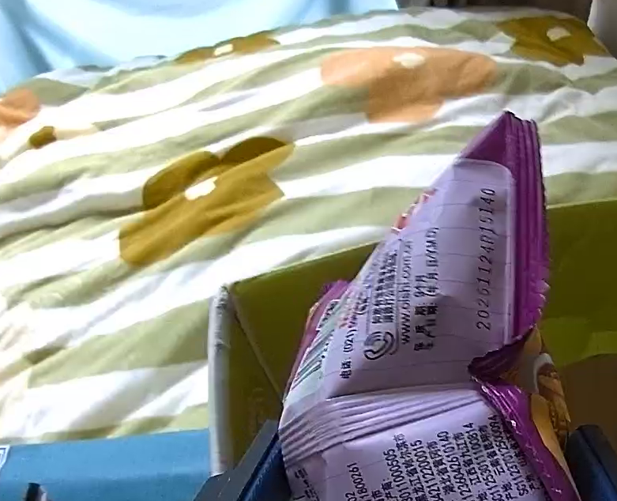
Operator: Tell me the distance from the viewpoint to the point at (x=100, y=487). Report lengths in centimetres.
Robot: 30.8 centimetres
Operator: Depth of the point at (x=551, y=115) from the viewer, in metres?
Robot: 0.751 metres
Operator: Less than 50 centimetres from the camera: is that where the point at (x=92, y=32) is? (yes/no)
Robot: no
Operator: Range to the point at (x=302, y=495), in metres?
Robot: 0.096 metres
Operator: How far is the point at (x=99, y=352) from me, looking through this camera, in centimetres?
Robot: 61.1 centimetres
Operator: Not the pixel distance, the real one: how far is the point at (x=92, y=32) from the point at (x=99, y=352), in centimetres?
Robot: 101.9 centimetres
